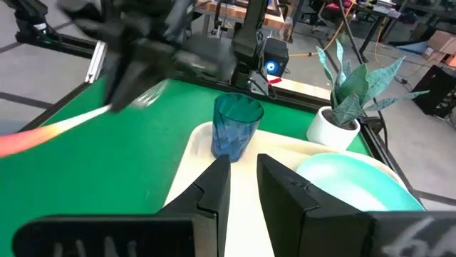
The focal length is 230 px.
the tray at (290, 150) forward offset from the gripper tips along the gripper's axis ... 38 cm
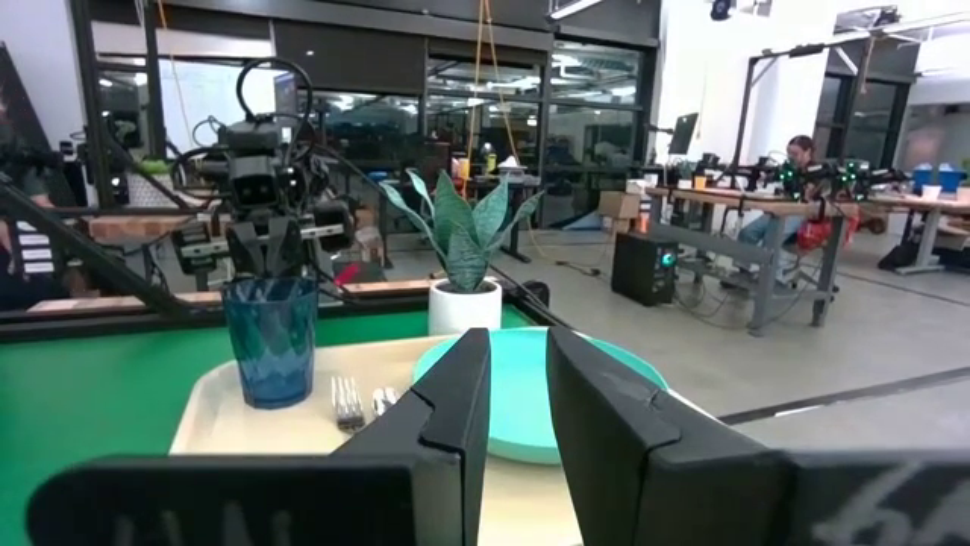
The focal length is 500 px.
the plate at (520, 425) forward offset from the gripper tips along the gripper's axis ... 28 cm
